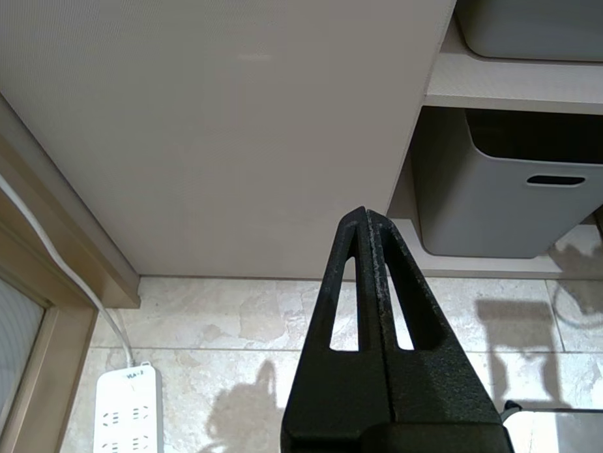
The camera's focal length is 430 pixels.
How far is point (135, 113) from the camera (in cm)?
43.5
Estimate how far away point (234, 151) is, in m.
0.49
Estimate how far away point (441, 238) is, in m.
0.76
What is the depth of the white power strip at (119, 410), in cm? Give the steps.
True size ≈ 10.6 cm
Opposite edges: (95, 410), (161, 410)
Size in the image = 161 − 95 = 66 px
Depth = focal length × true size / size in the image = 430 × 10.6 / 66 = 69.1 cm
